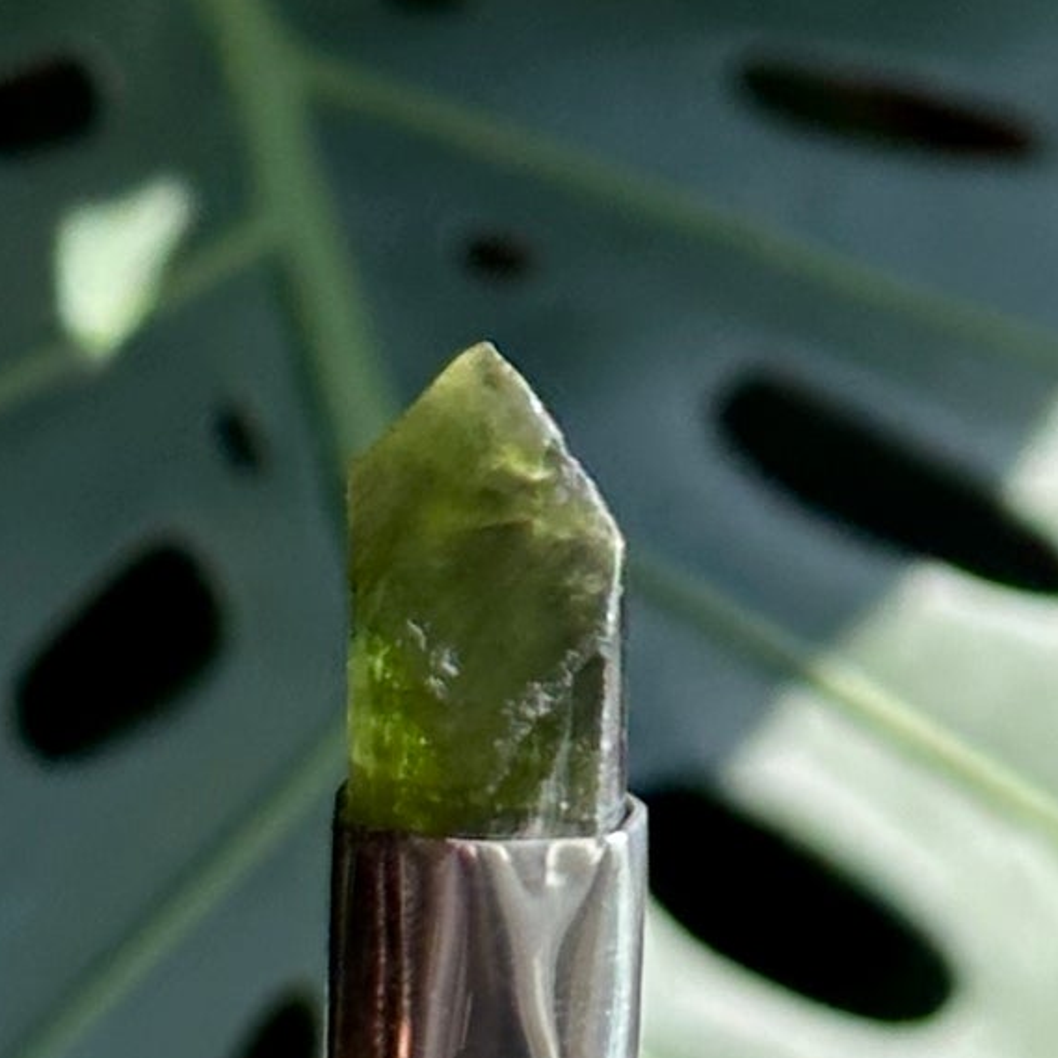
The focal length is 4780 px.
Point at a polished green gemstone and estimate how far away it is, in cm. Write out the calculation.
Location: (480, 620)
Endpoints: (467, 350), (495, 830)
Span in pixels = sqrt((495 - 467)^2 + (830 - 350)^2) = 481 px
Real span: about 2.1 cm
Depth = focal length * real span / span in pixels = 4780 * 2.1 / 481 = 20.9 cm
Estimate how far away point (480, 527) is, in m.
0.207
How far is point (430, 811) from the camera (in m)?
0.210
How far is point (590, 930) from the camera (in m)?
0.211
